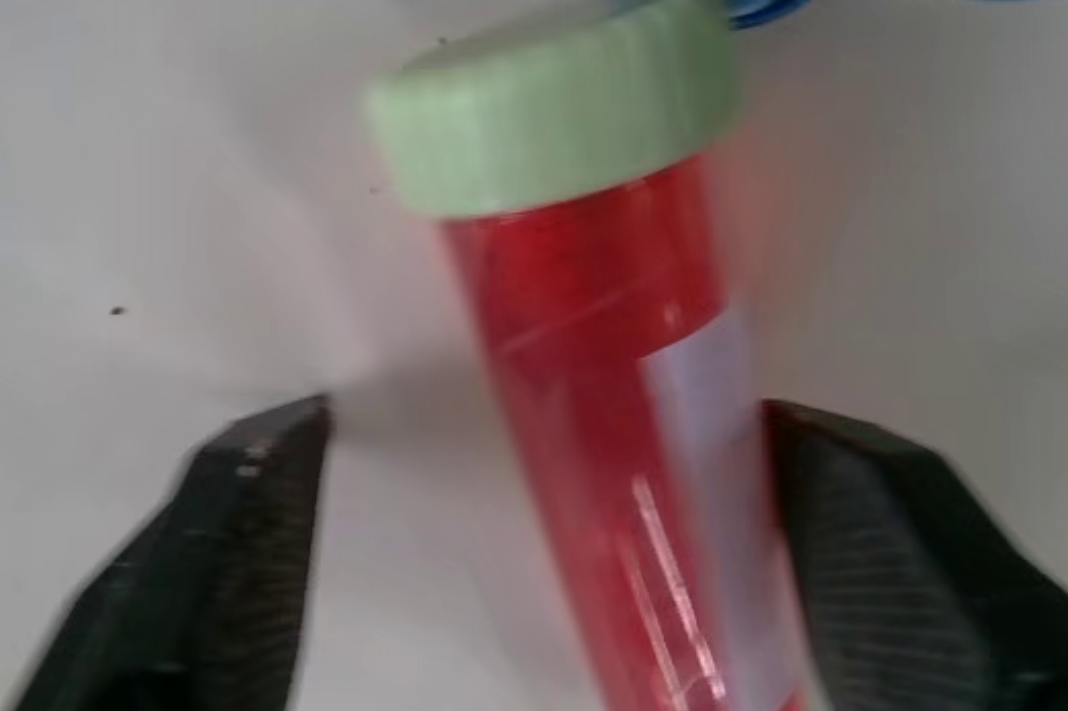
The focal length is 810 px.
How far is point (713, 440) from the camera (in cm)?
8.2
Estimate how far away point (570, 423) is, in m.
0.08
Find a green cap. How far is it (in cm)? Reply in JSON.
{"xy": [587, 97], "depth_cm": 6.7}
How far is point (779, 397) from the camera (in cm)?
10.7
